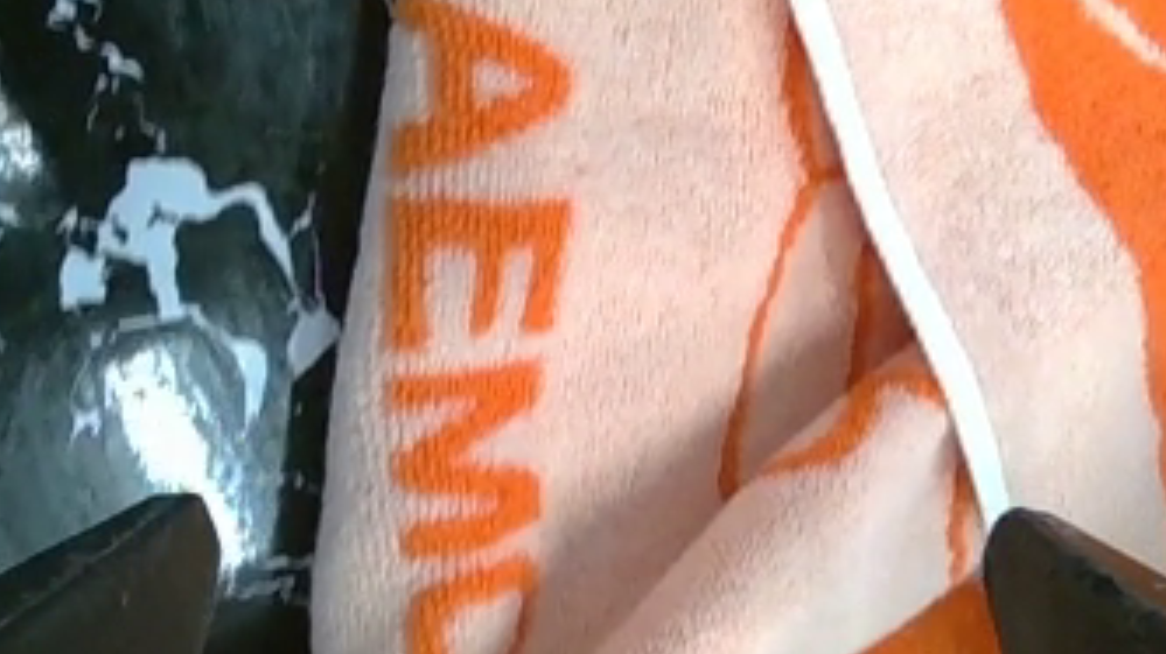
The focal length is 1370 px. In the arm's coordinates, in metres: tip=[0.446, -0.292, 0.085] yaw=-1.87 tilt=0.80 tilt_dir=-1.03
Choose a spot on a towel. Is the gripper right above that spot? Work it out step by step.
Towel: pixel (894, 152)
Spot straight below the gripper: (382, 409)
Error right in the picture ~ 0.093 m
Error up in the picture ~ 0.030 m
Picture right, in the arm's axes = (cos(yaw), sin(yaw)) = (cos(-1.87), sin(-1.87)) = (-0.295, -0.956)
Picture up, in the arm's axes = (-sin(yaw), cos(yaw)) = (0.956, -0.295)
Move = error right * picture right + error up * picture up = 0.093 * (-0.295, -0.956) + 0.030 * (0.956, -0.295) = (0.001, -0.098) m
Target = tip + move = (0.446, -0.292) + (0.001, -0.098) = (0.447, -0.390) m
Distance to move = sqrt(0.001**2 + (-0.098)**2) = 0.098 m
Lined up (within 0.02 m)? 0.098 >= 0.02, so no
